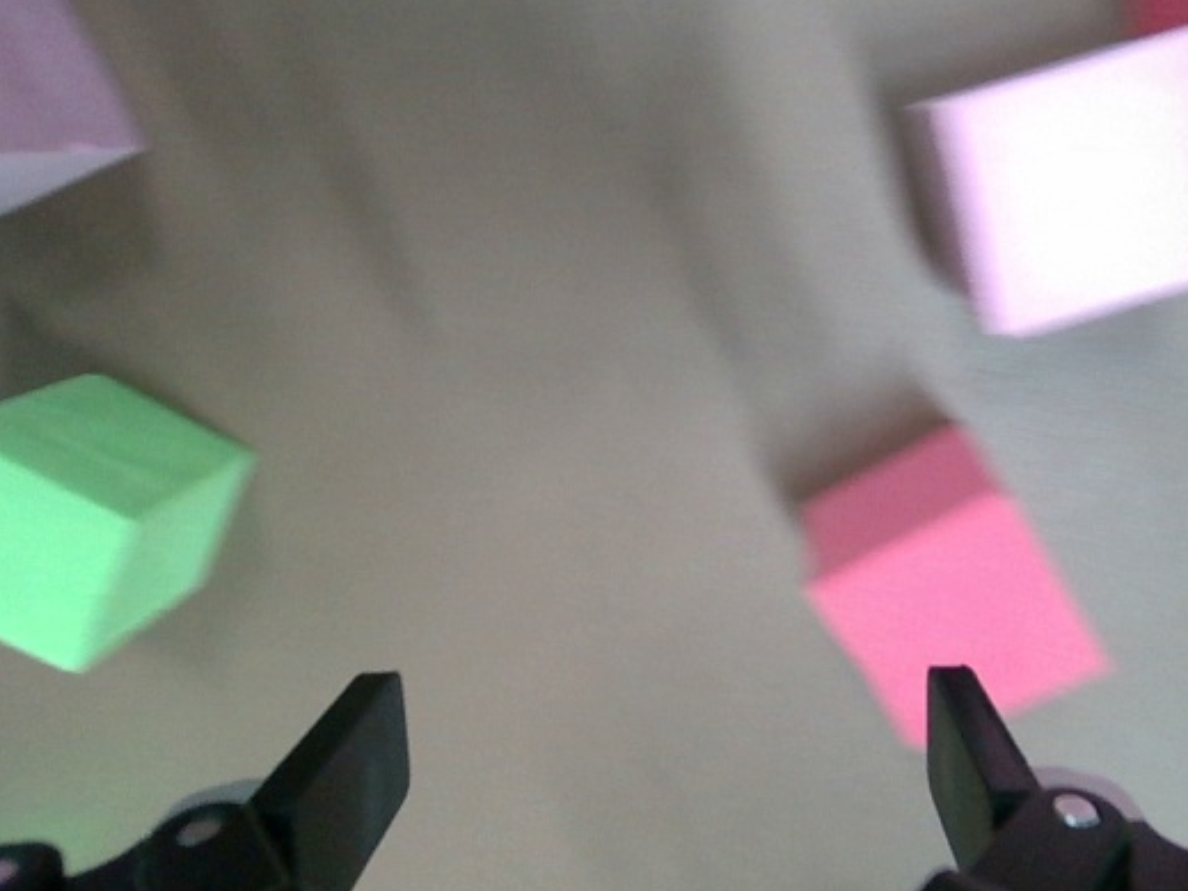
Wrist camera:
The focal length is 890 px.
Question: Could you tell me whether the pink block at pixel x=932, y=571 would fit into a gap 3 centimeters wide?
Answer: No

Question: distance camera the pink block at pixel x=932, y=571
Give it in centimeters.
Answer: 23.7 centimeters.

